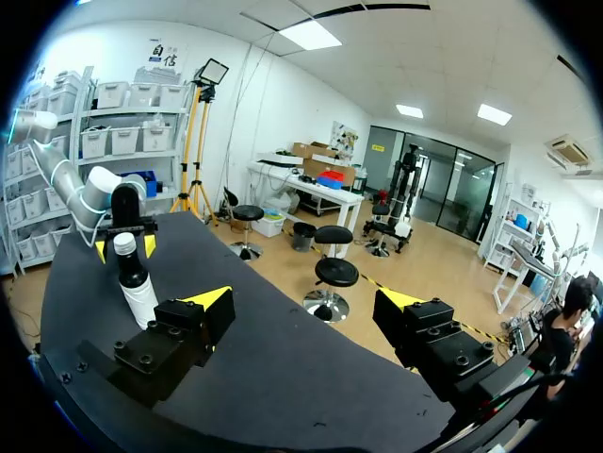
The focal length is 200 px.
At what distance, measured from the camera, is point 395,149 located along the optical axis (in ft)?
15.85

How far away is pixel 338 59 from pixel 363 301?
305.8 centimetres

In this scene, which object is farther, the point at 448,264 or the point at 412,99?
the point at 412,99

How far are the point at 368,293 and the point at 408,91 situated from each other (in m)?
3.19

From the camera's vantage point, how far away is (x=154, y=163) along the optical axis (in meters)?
1.71

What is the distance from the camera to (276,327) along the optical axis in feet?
1.23

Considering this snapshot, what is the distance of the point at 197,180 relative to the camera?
1889mm

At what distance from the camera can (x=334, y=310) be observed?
4.673 feet

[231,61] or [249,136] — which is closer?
[231,61]

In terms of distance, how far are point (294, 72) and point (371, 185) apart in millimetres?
3814

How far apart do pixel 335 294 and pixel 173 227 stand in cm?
134.1

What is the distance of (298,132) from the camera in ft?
10.57

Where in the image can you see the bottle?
(138, 283)

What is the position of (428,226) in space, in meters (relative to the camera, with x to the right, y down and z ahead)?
(2.978, 0.104, 4.189)

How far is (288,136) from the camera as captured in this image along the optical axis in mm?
3115

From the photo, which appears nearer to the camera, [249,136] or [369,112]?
[249,136]

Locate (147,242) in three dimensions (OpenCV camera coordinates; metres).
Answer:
(-0.282, 0.034, 0.269)

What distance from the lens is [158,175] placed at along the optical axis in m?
1.80
